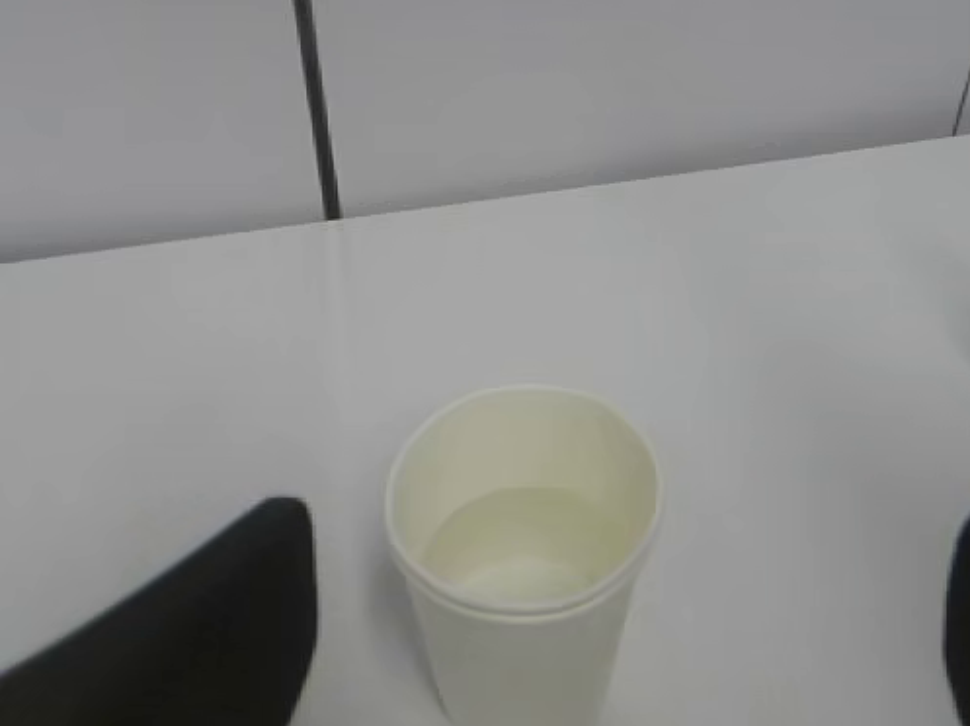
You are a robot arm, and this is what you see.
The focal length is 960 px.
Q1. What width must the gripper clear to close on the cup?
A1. 62 millimetres

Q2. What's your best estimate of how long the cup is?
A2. 95 millimetres

